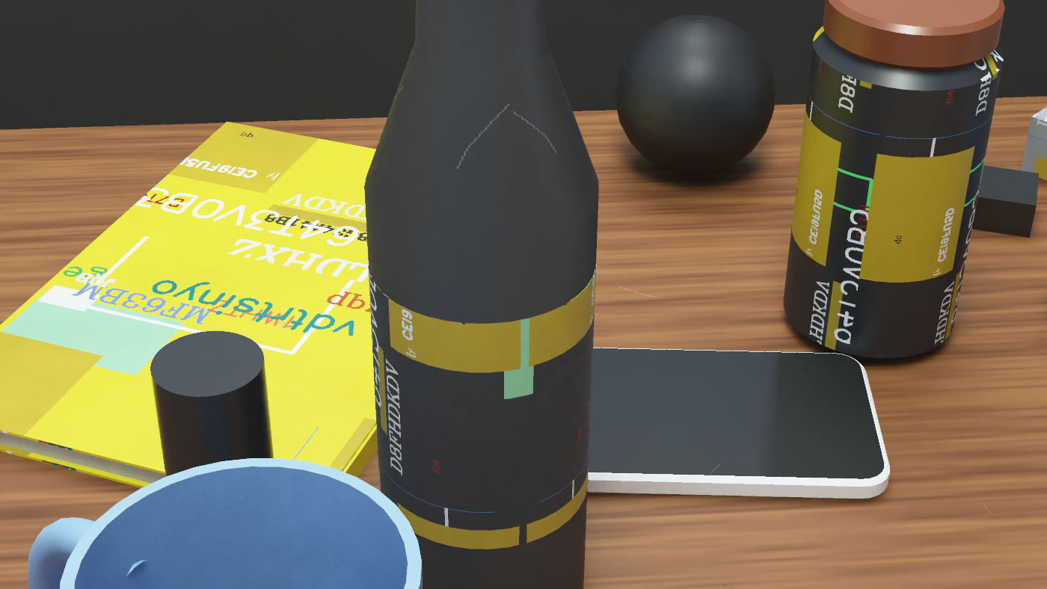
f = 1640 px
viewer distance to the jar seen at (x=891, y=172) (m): 0.54
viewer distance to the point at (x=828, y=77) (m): 0.54
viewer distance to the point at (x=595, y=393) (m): 0.56
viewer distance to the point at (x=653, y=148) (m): 0.68
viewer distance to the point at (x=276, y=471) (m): 0.38
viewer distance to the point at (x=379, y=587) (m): 0.38
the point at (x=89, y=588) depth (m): 0.35
